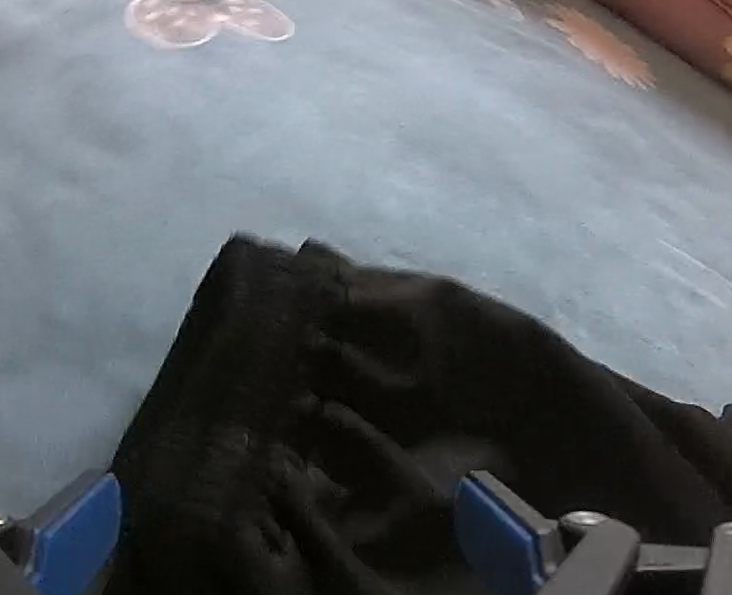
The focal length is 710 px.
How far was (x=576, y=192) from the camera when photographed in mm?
491

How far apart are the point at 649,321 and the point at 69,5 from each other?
1.404 feet

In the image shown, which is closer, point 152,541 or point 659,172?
point 152,541

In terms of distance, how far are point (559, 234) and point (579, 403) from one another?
0.716 ft

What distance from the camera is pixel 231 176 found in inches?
14.09

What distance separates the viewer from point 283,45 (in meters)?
0.466

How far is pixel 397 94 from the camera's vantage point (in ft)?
1.568

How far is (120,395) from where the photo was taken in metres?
0.257

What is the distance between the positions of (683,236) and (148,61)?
1.358ft

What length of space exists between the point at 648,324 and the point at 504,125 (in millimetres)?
182

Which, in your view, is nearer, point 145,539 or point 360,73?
point 145,539

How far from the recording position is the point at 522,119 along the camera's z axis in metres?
0.530

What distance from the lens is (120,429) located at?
0.249 meters

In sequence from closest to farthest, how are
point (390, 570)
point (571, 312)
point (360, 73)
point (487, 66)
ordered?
1. point (390, 570)
2. point (571, 312)
3. point (360, 73)
4. point (487, 66)

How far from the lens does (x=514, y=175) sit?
469mm

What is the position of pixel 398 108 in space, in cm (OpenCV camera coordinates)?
(2.4, -12.7, 46.7)

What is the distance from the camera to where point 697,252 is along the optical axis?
0.519 m

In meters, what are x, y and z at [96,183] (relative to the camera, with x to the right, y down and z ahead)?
(-0.128, -0.055, 0.320)

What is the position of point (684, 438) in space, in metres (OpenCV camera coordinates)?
(0.142, 0.061, 0.287)

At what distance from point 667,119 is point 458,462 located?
0.581 meters

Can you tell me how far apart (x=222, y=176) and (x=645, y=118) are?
47.0cm

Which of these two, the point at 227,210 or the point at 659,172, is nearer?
the point at 227,210

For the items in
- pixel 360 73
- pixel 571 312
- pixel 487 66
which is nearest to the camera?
pixel 571 312
